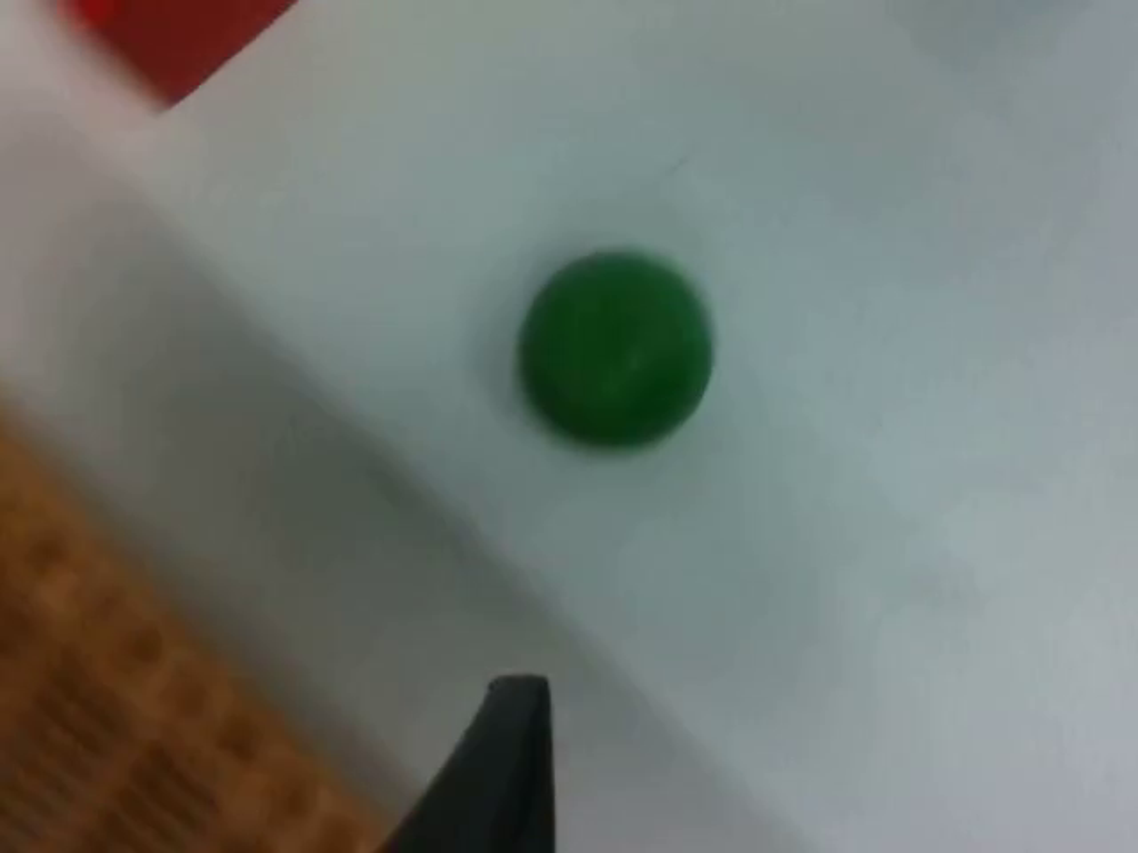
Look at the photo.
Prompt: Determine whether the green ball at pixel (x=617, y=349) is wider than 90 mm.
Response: No.

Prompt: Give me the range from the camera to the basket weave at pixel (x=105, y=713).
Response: 24.9 cm.

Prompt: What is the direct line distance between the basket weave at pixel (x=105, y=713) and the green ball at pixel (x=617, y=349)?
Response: 14.2 cm.

